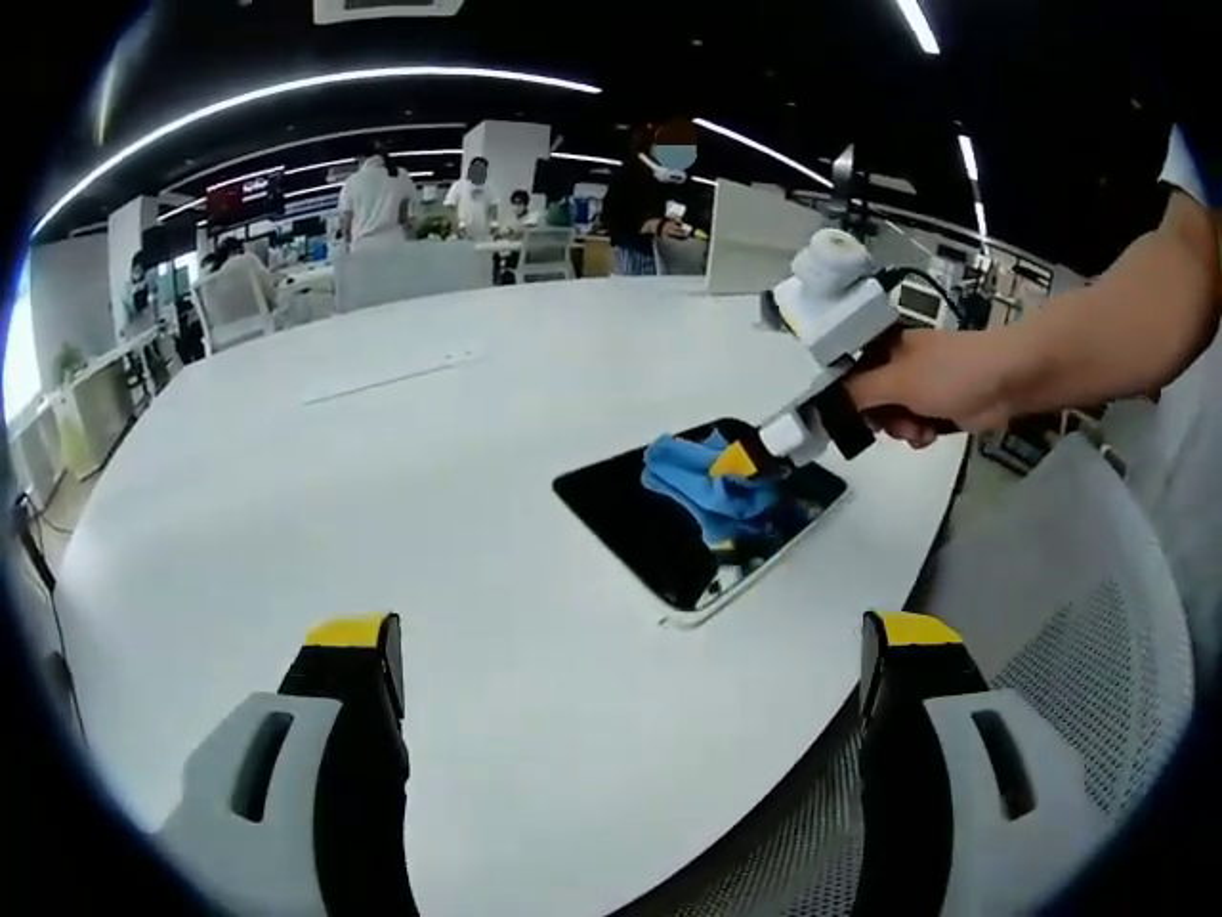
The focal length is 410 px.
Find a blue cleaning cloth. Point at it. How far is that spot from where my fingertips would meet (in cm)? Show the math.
Where the fingertips would meet: at (619, 615), depth ≈ 12.4 cm
Blue cleaning cloth: at (732, 507), depth ≈ 30.3 cm
Forward = object depth - fingertip depth = 30.3 - 12.4 = 17.9 cm
Right of the fingertips ≈ 8.3 cm
Down from the fingertips ≈ -1.3 cm
Straight-line distance = √(forward² + right² + down²) = √(17.9² + 8.3² + (-1.3)²) = 19.8 cm
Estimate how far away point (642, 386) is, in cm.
52.8
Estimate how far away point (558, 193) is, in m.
3.48
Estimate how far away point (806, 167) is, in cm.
439.6
